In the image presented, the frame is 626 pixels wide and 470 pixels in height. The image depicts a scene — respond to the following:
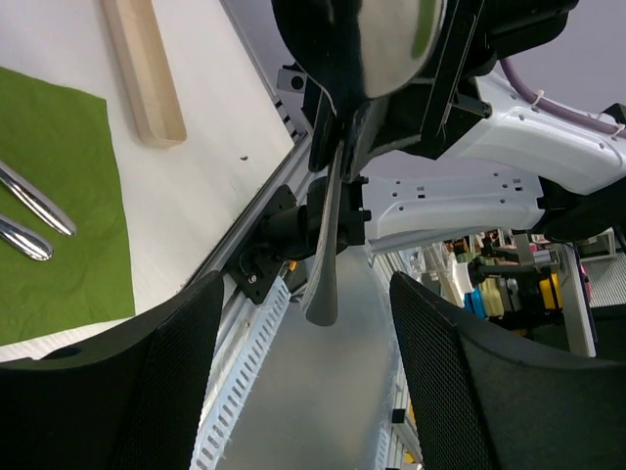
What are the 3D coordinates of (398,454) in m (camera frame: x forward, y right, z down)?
(0.759, 0.169, 0.433)

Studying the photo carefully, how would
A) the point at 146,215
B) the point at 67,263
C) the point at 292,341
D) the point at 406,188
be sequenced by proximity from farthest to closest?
the point at 292,341, the point at 406,188, the point at 146,215, the point at 67,263

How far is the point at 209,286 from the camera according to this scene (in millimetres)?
135

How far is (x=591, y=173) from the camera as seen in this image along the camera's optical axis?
0.346 metres

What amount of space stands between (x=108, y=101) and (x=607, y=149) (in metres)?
0.457

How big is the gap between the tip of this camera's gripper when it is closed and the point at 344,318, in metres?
0.562

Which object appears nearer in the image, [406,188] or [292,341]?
[406,188]

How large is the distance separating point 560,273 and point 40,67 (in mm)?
1049

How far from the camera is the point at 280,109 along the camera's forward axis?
0.689 meters

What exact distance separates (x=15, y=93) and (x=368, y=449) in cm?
67.7

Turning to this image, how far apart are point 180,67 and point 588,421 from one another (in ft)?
1.692

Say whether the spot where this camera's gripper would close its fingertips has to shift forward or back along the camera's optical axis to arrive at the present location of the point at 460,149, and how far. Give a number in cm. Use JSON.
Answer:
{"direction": "forward", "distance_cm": 16.4}

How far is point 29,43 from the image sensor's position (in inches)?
12.21

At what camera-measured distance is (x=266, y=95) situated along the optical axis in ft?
2.110

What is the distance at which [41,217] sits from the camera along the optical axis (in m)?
0.284

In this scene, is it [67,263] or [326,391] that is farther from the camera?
[326,391]

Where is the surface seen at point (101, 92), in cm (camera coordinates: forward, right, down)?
(35.9, -20.1, -13.6)

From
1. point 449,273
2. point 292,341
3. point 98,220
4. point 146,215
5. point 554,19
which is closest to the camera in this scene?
point 554,19

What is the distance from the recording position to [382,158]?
0.761 meters

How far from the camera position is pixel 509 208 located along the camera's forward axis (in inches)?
16.26

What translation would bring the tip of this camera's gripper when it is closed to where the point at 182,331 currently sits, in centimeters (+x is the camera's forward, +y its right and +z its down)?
(-4.4, -3.3, 0.8)

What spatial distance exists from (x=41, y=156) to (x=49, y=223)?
0.178 feet

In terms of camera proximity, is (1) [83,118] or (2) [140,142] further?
(2) [140,142]

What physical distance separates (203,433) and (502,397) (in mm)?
369

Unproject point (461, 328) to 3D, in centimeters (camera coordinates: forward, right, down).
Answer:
(9.3, 3.6, 2.2)

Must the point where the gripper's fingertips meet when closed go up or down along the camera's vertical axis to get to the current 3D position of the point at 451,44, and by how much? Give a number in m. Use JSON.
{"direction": "up", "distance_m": 0.098}

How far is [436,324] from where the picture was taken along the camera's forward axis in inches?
4.07
